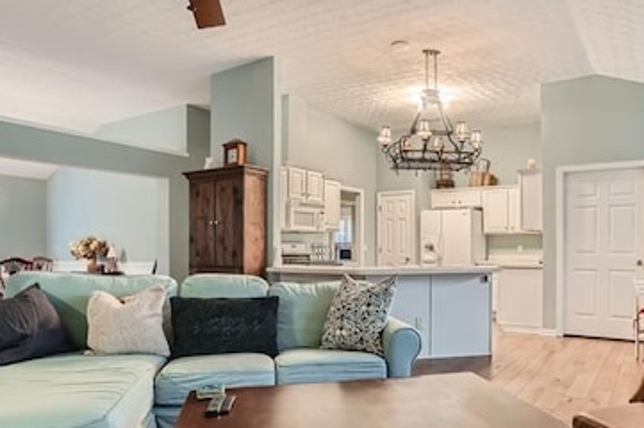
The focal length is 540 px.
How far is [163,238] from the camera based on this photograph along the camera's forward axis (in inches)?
289

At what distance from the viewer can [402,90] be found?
6.49 meters

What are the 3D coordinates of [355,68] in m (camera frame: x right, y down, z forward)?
(0.38, -1.52, 5.81)

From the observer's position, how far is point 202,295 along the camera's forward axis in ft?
11.0

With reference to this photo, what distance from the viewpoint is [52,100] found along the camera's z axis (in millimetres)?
7224

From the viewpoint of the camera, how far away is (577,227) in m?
6.18

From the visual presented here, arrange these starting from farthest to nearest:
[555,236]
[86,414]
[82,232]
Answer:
[82,232] → [555,236] → [86,414]

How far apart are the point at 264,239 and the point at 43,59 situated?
2797 mm

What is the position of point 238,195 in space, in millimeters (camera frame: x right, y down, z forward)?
(-806, -171, 5473)

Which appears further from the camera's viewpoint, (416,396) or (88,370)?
(88,370)

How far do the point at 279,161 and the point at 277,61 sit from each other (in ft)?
3.27

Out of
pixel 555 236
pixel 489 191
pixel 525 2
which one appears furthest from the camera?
pixel 489 191

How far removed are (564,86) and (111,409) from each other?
6011 millimetres

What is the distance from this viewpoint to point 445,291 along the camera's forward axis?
16.4 ft

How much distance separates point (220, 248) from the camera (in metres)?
5.58

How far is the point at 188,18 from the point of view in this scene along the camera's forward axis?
4738 mm

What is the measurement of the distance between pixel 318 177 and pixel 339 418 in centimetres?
507

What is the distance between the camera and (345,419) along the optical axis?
6.14 ft

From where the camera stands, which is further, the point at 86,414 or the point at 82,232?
the point at 82,232

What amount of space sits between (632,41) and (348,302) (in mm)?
3495

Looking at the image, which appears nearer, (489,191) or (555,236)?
(555,236)

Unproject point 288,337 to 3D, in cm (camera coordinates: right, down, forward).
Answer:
(-20, 77, 332)

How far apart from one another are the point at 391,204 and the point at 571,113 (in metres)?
3.12
